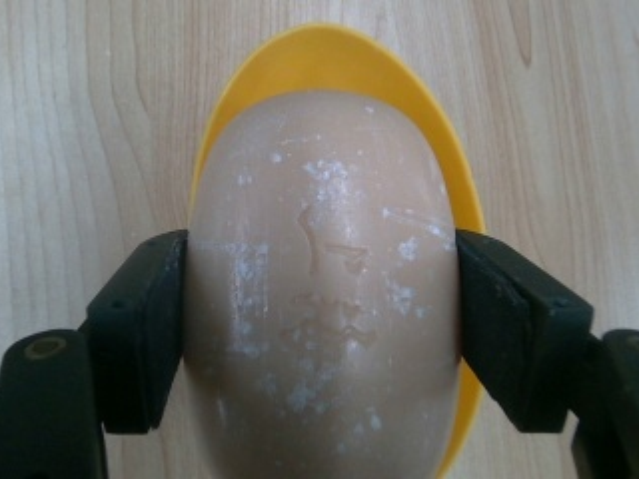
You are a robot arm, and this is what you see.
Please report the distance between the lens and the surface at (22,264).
6.0 inches

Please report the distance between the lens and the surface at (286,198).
2.8 inches

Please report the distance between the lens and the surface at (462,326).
3.2 inches

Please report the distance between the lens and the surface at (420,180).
3.1 inches

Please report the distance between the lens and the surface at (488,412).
6.6 inches

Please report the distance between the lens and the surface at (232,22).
6.6 inches

